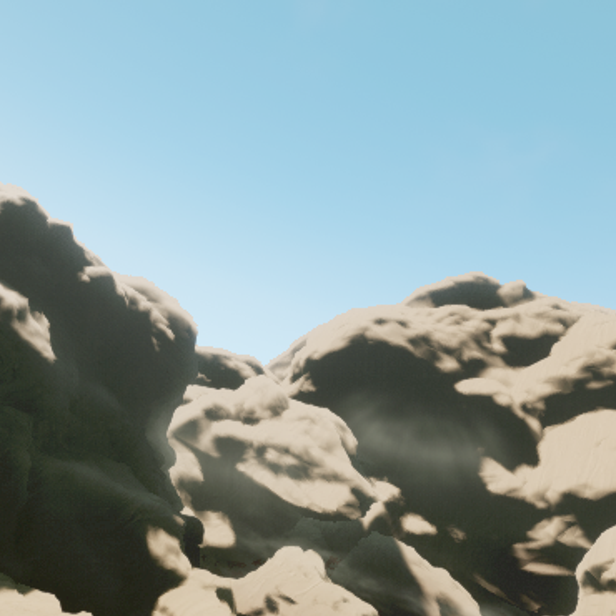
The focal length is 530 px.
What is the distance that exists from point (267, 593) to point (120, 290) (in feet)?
126

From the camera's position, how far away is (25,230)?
53029 millimetres

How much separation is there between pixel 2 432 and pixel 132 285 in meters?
34.4

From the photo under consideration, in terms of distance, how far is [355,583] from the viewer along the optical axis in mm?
74835

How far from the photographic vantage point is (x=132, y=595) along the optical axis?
38647 mm

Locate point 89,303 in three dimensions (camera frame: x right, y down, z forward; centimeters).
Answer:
(-2392, -20, 5602)

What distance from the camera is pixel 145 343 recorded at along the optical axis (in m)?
60.0

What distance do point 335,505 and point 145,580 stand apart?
38222 mm

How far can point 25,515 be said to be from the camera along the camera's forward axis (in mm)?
36542

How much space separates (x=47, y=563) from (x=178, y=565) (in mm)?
10695

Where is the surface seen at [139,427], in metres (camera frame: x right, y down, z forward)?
(-18.77, 13.27, 55.76)

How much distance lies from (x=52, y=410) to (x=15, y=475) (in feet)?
31.4

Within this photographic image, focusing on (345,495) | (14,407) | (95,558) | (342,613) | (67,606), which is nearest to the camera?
(67,606)

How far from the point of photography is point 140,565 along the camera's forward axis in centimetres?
4029

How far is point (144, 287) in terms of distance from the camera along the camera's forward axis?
69.0 meters

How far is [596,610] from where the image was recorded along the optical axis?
54617mm

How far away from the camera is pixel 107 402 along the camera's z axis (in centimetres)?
5097

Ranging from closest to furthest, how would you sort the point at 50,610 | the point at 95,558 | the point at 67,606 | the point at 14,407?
the point at 50,610 < the point at 67,606 < the point at 95,558 < the point at 14,407

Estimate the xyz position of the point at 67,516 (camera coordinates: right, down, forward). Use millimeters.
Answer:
(-18942, 16436, 38304)

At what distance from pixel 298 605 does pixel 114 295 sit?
40.1 m

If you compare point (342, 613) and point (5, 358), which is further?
point (342, 613)

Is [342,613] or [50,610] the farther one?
[342,613]

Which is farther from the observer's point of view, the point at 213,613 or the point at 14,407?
the point at 14,407
